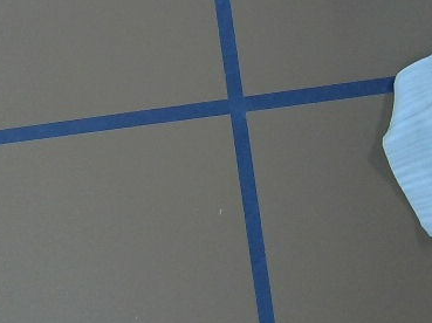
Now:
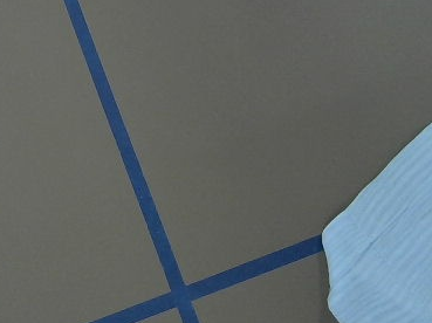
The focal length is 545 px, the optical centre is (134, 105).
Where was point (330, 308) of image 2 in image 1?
[384, 145]
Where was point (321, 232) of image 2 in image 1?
[396, 73]
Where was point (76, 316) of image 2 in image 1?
[131, 102]
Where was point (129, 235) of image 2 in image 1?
[199, 37]
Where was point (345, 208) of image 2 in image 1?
[429, 55]
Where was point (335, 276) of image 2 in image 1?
[398, 117]
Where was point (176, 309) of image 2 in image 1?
[229, 115]
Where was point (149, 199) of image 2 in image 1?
[227, 5]
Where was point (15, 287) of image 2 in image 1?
[77, 63]
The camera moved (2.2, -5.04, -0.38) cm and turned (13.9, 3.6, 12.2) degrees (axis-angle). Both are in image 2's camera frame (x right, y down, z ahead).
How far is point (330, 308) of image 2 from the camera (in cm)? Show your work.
In image 1: (384, 145)
Lens distortion: small
With the camera's turn undone = (384, 145) rotated by (-13.9, -3.6, -12.2) degrees = (369, 227)
Parallax in y = 227 − 308 = -81 px
Pixels from centre = 227 − 105 = 122 px
Depth = (focal length × move down − pixels from centre × move ahead) / parallax = (545 × (-5.04) − 122 × (-0.38)) / (-81) = (-2746.8 − (-46.36)) / (-81) = -2700.44 / (-81) = 33.3 cm
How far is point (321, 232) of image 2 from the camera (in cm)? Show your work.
In image 1: (396, 73)
Lens distortion: small
With the camera's turn undone = (396, 73) rotated by (-13.9, -3.6, -12.2) degrees = (358, 154)
Parallax in y = 154 − 232 = -78 px
Pixels from centre = 154 − 105 = 49 px
Depth = (focal length × move down − pixels from centre × move ahead) / parallax = (545 × (-5.04) − 49 × (-0.38)) / (-78) = (-2746.8 − (-18.62)) / (-78) = -2728.18 / (-78) = 35.0 cm
